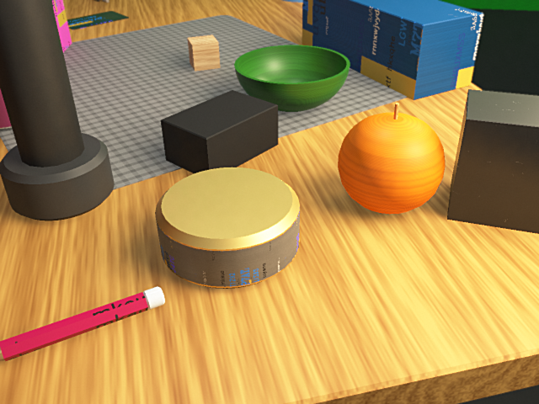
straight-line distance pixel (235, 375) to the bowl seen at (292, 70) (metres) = 0.367
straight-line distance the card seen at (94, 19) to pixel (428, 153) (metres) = 0.616
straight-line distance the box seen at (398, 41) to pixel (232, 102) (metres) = 0.187
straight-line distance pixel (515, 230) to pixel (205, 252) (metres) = 0.200
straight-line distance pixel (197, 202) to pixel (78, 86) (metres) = 0.320
